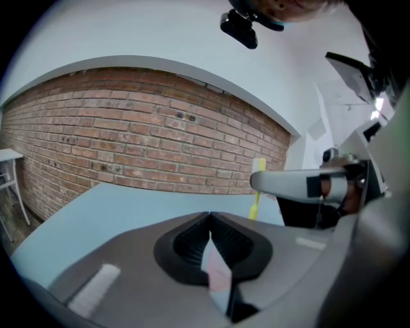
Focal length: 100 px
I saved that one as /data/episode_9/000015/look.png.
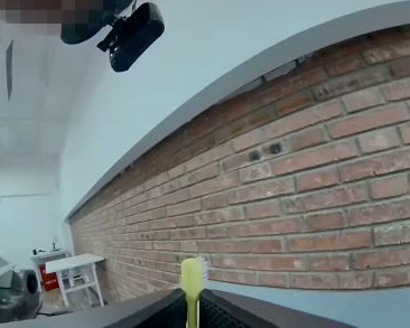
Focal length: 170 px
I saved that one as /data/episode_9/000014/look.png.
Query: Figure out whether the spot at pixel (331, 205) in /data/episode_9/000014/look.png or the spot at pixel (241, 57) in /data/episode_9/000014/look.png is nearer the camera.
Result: the spot at pixel (331, 205) in /data/episode_9/000014/look.png
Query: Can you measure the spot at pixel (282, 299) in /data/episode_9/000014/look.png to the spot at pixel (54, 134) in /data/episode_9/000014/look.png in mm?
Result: 4119 millimeters
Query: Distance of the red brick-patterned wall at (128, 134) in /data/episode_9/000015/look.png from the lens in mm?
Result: 404 millimeters
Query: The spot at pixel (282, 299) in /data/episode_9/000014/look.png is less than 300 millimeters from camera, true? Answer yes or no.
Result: no
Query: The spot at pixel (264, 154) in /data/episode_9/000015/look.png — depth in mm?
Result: 733 millimeters
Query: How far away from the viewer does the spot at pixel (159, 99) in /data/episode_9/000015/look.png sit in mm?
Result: 425 millimeters
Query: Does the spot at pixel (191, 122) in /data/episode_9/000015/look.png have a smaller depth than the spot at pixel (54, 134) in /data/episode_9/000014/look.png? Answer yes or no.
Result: yes
